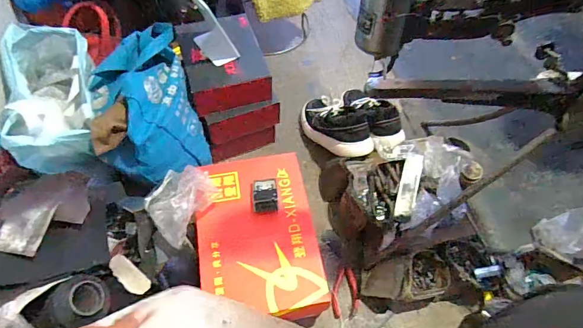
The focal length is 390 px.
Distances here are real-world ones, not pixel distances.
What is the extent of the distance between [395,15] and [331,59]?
0.66 metres

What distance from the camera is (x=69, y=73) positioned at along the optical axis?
70.9cm

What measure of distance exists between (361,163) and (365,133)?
72mm

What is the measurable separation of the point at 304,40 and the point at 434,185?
570 mm

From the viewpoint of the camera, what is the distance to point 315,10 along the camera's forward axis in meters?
1.14

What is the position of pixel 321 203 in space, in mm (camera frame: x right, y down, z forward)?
(67, 89, 878)

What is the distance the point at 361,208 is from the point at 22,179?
0.58m

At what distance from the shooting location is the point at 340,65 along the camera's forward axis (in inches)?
40.75

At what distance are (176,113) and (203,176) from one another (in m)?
0.13

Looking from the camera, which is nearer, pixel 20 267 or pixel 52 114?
pixel 20 267

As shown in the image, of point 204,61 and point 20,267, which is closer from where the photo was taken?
point 20,267

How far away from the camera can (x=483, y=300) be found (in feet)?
2.51

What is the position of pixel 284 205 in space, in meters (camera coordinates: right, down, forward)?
(-0.014, 0.078, 0.740)

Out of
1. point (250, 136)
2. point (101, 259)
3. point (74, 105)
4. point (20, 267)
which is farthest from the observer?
point (250, 136)

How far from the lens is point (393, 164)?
816 millimetres

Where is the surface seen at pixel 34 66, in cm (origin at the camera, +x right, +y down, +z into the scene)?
(-47.5, -18.1, 71.6)

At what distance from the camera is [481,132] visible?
0.97 m

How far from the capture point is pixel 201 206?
2.317 ft

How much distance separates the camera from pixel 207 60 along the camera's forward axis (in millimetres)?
776

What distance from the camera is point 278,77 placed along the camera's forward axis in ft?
3.45

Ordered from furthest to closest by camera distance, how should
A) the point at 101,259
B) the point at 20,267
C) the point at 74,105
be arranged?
the point at 74,105
the point at 101,259
the point at 20,267

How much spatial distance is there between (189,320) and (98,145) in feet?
1.19
